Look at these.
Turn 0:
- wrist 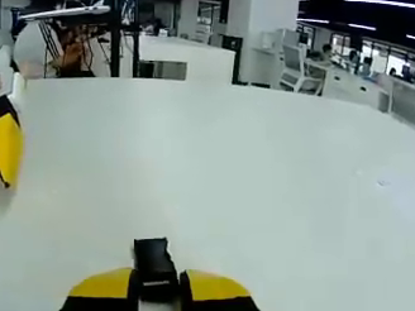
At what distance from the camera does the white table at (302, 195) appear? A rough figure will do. Depth: 239 mm.
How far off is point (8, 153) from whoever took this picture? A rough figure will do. It's roughly 140 mm from the lens.
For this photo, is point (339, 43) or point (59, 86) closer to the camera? point (59, 86)
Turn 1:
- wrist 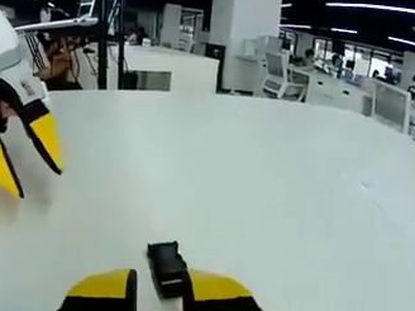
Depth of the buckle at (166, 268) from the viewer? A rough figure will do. The buckle at (166, 268) sits about 141 mm away.
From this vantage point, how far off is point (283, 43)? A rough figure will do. Point (283, 43) sits about 3763 mm away.
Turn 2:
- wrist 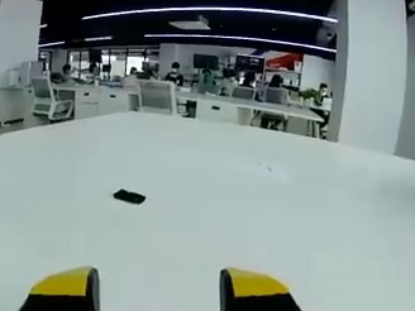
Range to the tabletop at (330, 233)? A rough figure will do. I'd say 327 mm.
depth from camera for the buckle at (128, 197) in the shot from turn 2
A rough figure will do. Approximately 361 mm.
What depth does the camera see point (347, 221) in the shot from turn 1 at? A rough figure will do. 230 mm or so.
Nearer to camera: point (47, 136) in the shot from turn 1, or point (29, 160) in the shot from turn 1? Point (47, 136) in the shot from turn 1 is closest.
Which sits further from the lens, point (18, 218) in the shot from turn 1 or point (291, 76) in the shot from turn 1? point (291, 76) in the shot from turn 1
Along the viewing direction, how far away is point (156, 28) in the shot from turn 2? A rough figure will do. Around 4848 mm.
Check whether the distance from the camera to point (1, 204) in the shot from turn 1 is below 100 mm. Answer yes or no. No.
